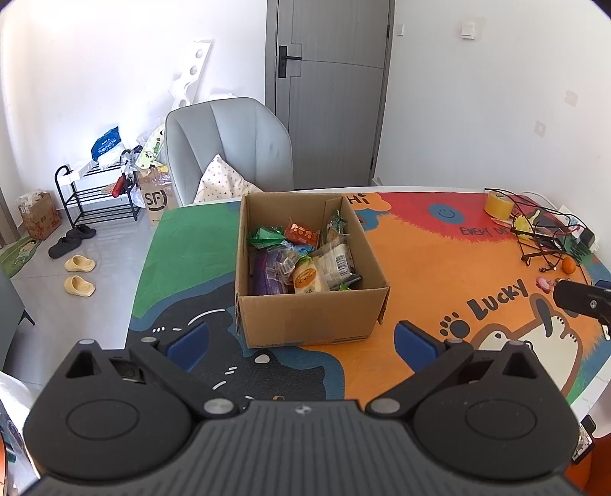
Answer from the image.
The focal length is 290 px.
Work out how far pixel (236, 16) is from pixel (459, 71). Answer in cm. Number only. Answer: 136.0
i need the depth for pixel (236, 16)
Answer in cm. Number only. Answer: 128.2
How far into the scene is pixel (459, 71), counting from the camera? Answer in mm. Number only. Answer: 1025
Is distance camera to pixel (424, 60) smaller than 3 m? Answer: yes
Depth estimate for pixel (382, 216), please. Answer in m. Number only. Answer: 0.576
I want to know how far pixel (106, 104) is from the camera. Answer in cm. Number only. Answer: 141.7
